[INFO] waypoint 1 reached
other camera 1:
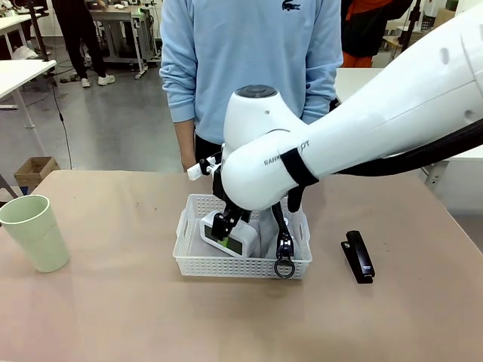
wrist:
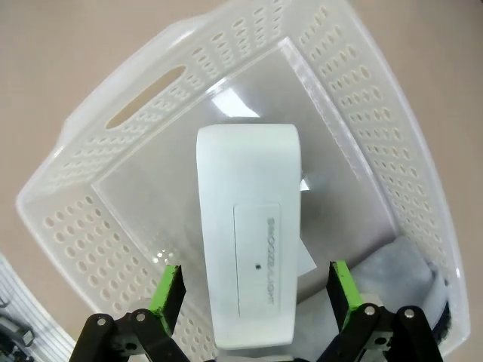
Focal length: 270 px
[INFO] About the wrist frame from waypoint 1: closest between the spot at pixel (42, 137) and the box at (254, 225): The box at (254, 225).
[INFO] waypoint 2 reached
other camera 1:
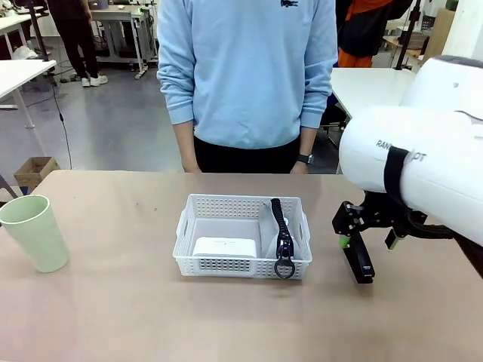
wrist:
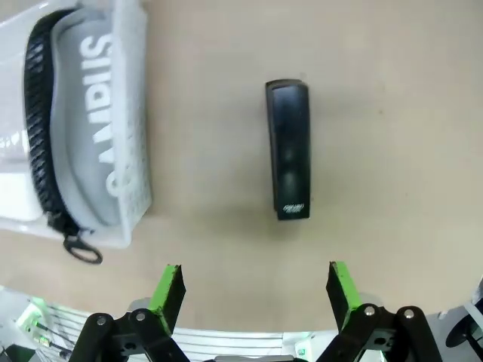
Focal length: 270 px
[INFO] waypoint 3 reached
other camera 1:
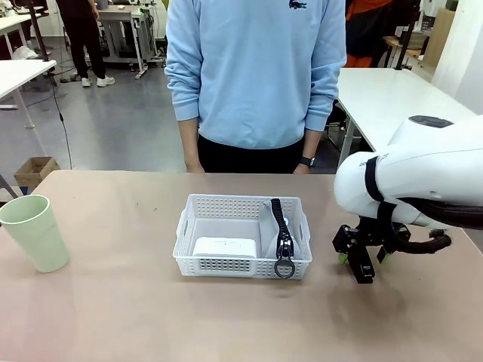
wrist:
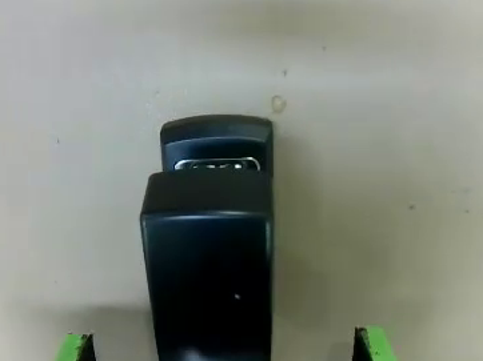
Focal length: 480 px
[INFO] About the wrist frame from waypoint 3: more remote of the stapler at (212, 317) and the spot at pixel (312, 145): The spot at pixel (312, 145).
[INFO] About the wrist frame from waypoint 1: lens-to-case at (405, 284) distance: 0.158 m.
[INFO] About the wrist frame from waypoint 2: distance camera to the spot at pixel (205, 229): 0.274 m.
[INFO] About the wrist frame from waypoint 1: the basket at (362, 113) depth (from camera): 0.149 m.
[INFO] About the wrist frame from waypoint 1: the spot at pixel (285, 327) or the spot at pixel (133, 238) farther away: The spot at pixel (133, 238).
